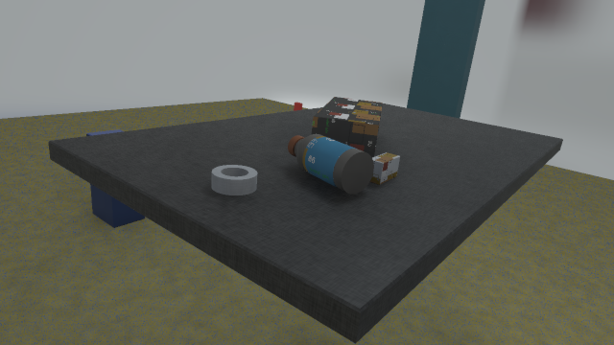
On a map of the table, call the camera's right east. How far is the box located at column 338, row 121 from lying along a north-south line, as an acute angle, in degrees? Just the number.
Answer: 9
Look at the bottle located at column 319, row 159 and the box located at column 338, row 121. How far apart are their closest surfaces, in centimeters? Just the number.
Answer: 3.2
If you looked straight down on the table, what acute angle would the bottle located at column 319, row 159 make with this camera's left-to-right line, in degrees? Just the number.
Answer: 53
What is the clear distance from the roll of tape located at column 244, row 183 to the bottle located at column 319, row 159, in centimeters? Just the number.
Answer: 7.1
